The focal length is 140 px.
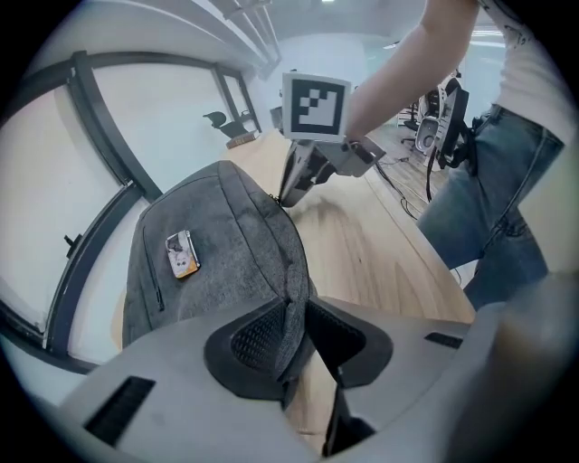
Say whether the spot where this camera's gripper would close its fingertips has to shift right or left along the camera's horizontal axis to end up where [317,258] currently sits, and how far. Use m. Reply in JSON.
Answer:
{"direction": "right", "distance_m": 0.027}

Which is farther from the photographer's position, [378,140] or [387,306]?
[378,140]

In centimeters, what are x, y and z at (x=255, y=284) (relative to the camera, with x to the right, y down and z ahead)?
(-4.1, 6.1, 14.8)

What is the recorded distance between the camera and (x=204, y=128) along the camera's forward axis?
98.6 centimetres

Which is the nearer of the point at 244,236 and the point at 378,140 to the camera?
the point at 244,236

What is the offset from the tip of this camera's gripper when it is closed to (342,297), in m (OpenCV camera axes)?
(0.049, 0.021, 0.031)

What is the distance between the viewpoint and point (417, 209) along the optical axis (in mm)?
1096

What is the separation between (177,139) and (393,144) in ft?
10.655

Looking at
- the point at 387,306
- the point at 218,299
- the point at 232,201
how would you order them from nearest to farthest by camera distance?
the point at 387,306 < the point at 218,299 < the point at 232,201

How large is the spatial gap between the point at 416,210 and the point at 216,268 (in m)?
1.673

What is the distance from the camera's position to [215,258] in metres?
0.174

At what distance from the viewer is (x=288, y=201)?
22.4 centimetres

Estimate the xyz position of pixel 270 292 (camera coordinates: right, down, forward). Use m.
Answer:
(-0.024, 0.068, 0.142)

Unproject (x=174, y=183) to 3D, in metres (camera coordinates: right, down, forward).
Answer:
(-0.776, -0.318, 0.712)

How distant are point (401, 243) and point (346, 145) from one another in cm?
14.9

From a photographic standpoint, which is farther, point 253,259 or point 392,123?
point 392,123

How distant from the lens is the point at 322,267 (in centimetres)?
17.0

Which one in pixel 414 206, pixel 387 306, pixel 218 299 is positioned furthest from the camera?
pixel 414 206

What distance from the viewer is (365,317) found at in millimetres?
67

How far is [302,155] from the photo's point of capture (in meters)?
0.162

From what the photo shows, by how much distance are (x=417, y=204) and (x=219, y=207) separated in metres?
1.727

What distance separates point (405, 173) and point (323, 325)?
7.286 feet

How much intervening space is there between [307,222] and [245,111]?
107.15 inches

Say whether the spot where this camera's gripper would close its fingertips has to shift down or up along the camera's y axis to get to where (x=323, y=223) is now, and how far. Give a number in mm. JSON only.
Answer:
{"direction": "up", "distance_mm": 65}

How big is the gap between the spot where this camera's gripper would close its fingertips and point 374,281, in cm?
9.5

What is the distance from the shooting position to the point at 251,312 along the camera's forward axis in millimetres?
81

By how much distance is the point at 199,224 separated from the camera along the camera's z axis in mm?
216
